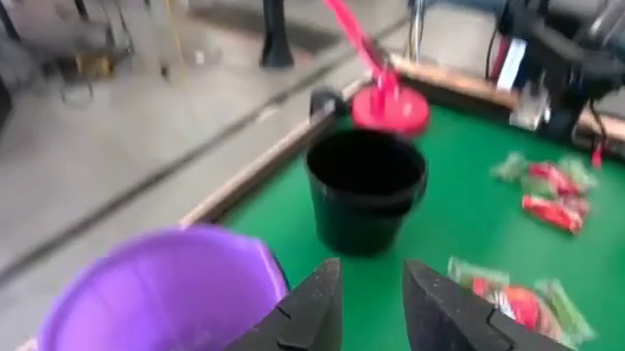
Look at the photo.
Could you check which is nearer to the camera, the red lamp at (389, 107) or the black cup at (364, 186)? Tell me briefly. The black cup is closest.
What is the Euclidean distance between the black cup at (364, 186) and the red lamp at (389, 107), in centimetres? A rough figure will do. Tell me briefly. Roughly 23 centimeters.
More than 5 centimeters wide: is that true of the black cup at (364, 186)? yep
